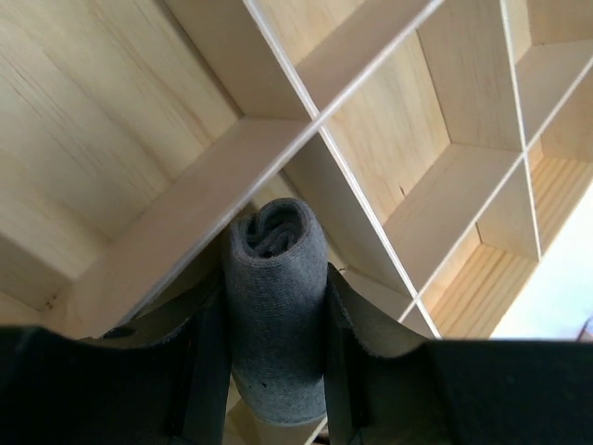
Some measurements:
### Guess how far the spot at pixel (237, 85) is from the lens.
I'd estimate 0.131 m.

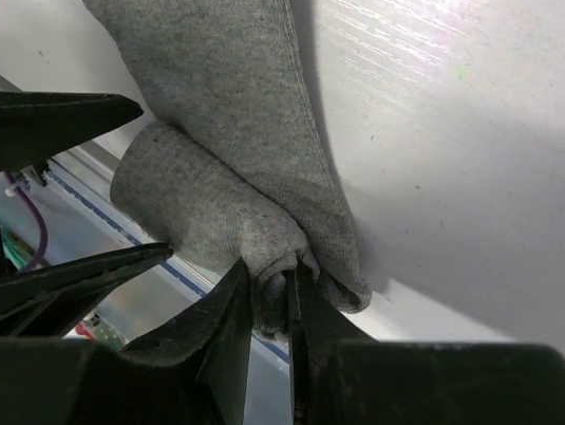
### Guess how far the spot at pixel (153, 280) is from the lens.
I'd estimate 0.329 m.

